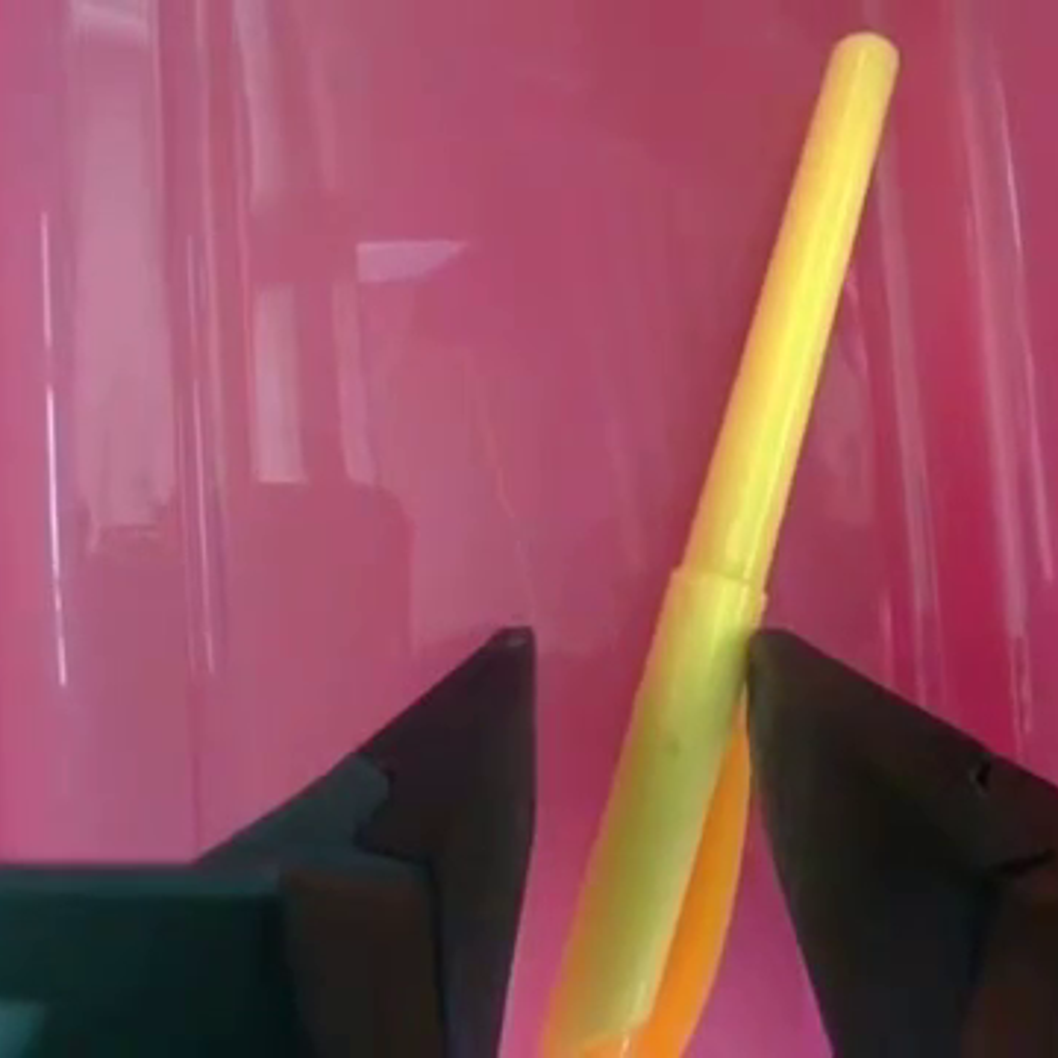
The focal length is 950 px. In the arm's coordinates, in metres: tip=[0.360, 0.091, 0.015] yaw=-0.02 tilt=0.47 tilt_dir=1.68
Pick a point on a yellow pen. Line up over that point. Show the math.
Yellow pen: pixel (765, 442)
Where the gripper would land: (643, 691)
Gap right in the image ≈ 0.015 m
Gap up in the image ≈ 0.031 m
Image right, in the arm's axes = (cos(yaw), sin(yaw)) = (cos(-0.02), sin(-0.02)) = (1.000, -0.020)
Image up, in the arm's axes = (-sin(yaw), cos(yaw)) = (0.020, 1.000)
Move = gap right × image right + gap up × image up = 0.015 × (1.000, -0.020) + 0.031 × (0.020, 1.000) = (0.016, 0.031) m
New position = tip + move = (0.360, 0.091) + (0.016, 0.031) = (0.376, 0.122) m
Length of the move = √(0.016² + 0.031²) = 0.035 m
Lined up before moving (within 0.02 m)? 0.035 ≥ 0.02, so no
